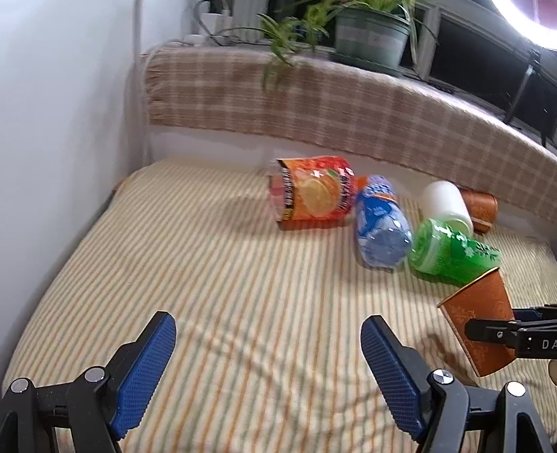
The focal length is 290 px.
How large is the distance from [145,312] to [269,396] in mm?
133

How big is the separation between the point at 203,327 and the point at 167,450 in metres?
0.11

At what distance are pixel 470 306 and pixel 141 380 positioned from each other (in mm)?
243

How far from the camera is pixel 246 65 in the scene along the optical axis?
0.37 meters

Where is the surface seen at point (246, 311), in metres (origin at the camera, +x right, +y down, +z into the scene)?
(-0.029, 0.077, 0.251)

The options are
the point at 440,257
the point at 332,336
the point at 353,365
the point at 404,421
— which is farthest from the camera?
the point at 440,257

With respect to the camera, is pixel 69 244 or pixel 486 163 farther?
pixel 486 163

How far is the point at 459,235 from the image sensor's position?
0.29m

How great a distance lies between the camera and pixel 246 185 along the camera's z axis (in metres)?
0.42

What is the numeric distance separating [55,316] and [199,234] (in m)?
0.19

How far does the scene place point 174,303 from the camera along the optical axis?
0.24 metres

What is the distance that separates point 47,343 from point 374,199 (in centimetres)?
38.8

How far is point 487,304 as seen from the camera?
0.19m

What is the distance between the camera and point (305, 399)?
0.19m

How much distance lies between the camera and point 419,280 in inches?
12.38

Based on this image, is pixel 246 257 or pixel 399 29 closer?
pixel 246 257

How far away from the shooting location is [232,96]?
404mm

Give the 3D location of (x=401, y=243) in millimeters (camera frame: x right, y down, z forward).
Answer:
(135, 18, 293)

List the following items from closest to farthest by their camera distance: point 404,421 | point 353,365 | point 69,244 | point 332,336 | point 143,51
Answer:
point 404,421 < point 353,365 < point 332,336 < point 69,244 < point 143,51

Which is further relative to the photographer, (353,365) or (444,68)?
(444,68)

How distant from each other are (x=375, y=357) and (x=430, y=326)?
0.21 m

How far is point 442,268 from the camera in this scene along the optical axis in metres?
0.29

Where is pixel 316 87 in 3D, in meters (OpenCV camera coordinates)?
(0.057, -0.204, 0.381)
